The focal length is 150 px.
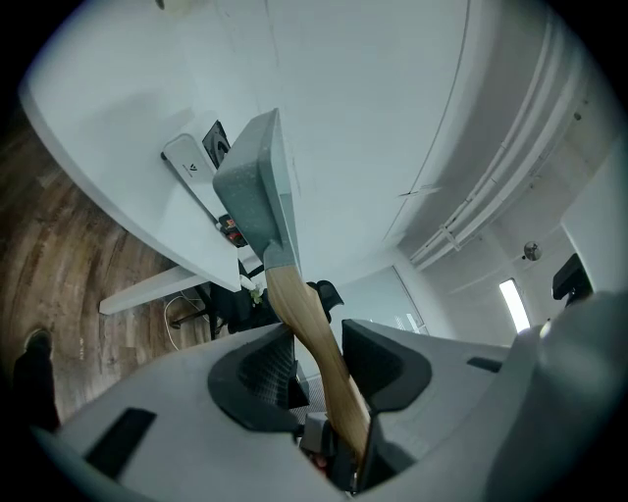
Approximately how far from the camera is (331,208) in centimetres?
112.5

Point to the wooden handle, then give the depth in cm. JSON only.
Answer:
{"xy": [298, 314], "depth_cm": 9.7}

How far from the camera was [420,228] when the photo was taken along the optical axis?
221.9 cm

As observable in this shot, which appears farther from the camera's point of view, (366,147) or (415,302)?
(415,302)

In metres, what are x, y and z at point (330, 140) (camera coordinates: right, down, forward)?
(0.073, -0.581, 0.668)

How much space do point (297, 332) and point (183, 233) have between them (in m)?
0.274

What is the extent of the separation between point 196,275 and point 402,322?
2.499m

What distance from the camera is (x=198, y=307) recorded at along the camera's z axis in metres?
1.017

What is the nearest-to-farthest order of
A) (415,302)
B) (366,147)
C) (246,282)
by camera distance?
(366,147), (246,282), (415,302)

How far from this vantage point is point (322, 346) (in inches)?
3.72

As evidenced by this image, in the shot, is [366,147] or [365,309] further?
[365,309]

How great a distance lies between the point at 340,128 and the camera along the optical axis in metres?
0.625

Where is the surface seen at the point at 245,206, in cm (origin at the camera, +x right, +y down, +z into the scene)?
(-4.0, -2.6, 7.8)

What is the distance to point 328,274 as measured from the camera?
2346mm

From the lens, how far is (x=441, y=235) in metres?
1.584

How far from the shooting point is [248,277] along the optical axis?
4.055 feet

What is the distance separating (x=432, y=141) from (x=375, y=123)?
0.596 metres

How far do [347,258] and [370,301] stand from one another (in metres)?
0.758
